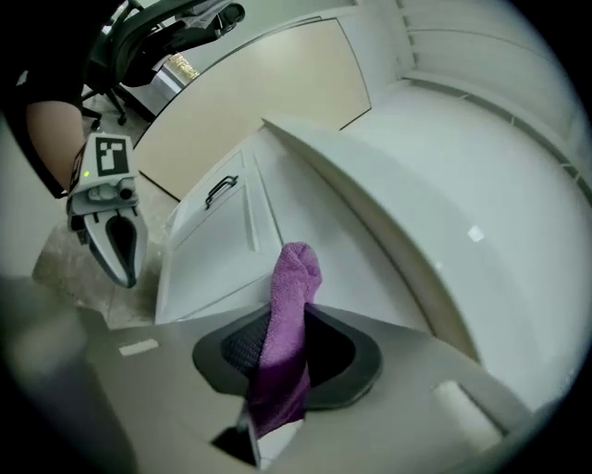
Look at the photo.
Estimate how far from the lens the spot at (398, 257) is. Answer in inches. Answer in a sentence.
Relative to the camera, the spot at (398, 257) sits at a depth of 3.9 in.
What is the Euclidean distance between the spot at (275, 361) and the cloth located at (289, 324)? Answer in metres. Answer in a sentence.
Measured point to point, the spot at (275, 361) and the cloth located at (289, 324) are 0.026 m apart.
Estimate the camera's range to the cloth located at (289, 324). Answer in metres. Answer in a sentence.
The z-distance from the camera to the cloth located at (289, 324) is 0.082 m.
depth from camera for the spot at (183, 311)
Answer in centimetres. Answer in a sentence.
Measured from the camera, the spot at (183, 311) is 22.0 cm away.
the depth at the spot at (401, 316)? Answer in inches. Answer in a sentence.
Looking through the camera, the spot at (401, 316) is about 3.4 in away.
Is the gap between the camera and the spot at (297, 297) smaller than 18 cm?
yes
